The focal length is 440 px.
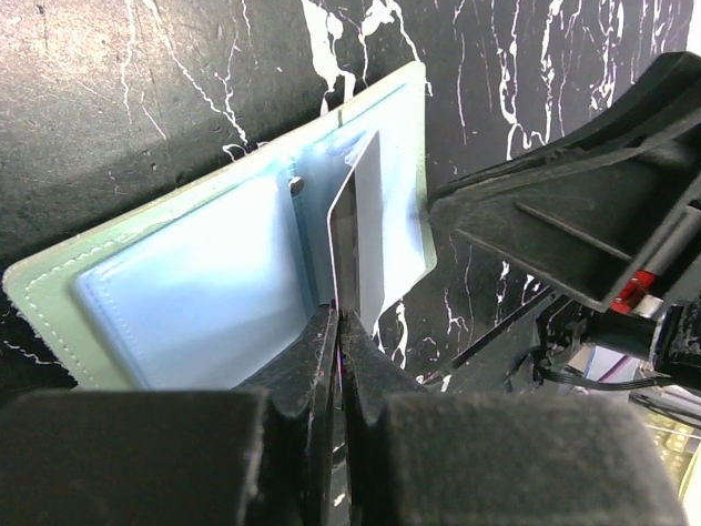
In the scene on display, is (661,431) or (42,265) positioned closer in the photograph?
(42,265)

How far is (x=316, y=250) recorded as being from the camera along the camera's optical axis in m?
0.17

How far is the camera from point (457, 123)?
0.23 meters

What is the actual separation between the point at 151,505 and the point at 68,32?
0.12 m

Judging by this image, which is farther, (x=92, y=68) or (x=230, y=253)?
(x=230, y=253)

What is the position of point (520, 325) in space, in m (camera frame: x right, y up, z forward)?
(0.131, -0.048, 0.334)

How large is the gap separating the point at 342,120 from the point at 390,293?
0.08m

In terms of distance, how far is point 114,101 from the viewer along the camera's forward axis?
118 mm

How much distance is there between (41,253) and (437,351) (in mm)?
205

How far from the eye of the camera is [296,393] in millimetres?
78

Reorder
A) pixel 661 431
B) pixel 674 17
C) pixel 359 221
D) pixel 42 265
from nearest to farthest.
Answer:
pixel 42 265
pixel 359 221
pixel 674 17
pixel 661 431

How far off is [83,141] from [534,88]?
10.12 inches

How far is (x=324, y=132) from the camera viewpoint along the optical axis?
6.30 inches

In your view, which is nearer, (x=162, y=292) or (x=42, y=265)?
(x=42, y=265)

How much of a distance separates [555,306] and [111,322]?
34.2 cm

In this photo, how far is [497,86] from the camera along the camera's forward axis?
245mm

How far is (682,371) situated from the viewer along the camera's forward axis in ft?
1.11

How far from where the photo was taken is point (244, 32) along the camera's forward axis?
13.9 centimetres

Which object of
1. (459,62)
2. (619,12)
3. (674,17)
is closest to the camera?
(459,62)

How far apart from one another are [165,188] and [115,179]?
1.4cm

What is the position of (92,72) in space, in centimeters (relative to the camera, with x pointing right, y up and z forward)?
(-6.8, 5.0, 11.3)

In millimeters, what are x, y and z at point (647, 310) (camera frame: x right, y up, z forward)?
(116, -18, 170)

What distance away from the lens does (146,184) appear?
0.420 ft
